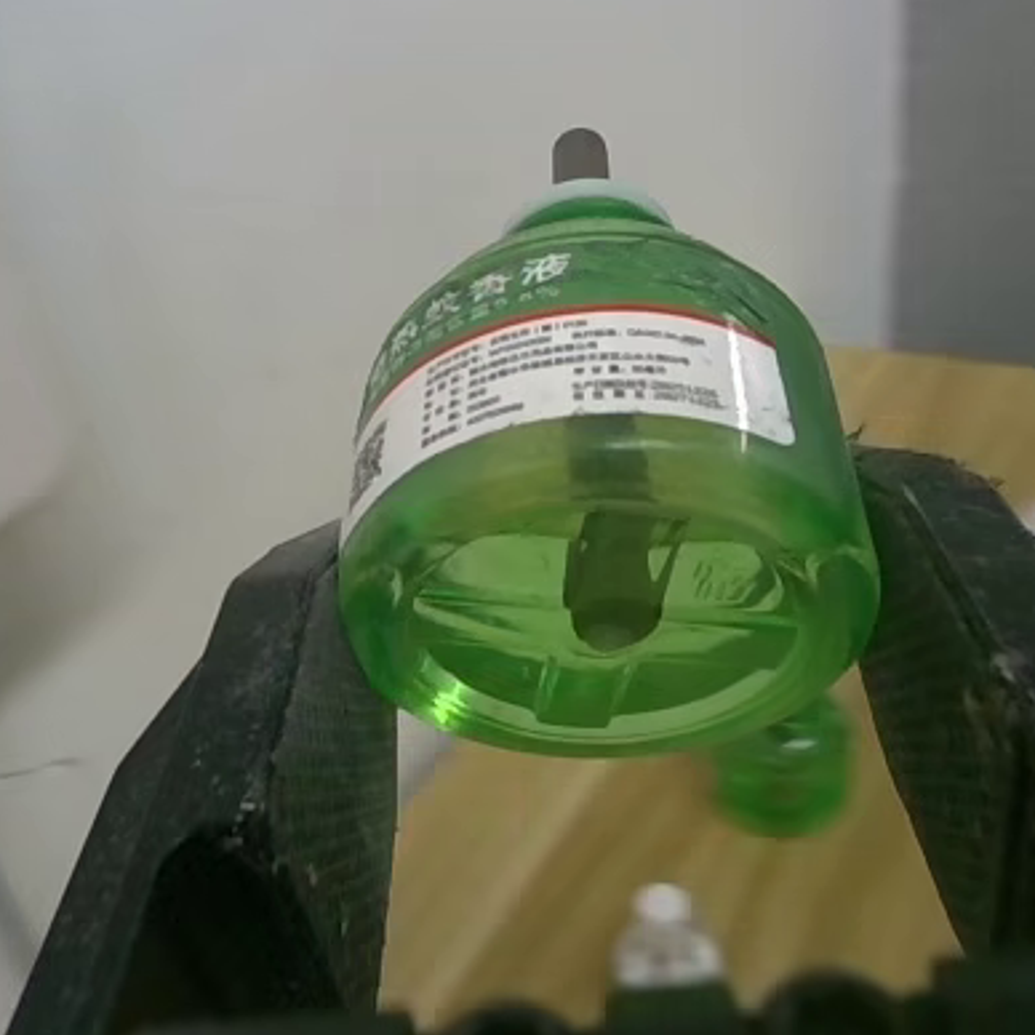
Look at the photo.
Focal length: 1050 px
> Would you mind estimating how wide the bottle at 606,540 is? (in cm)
4.9
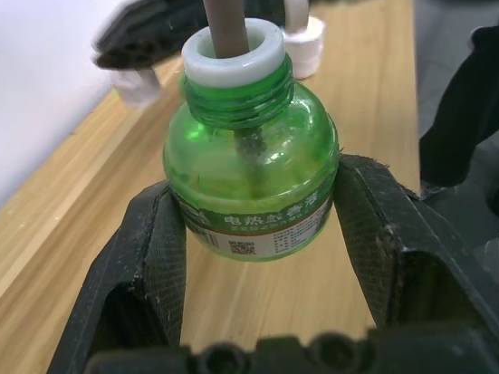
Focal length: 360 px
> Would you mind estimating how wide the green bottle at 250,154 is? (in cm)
4.1
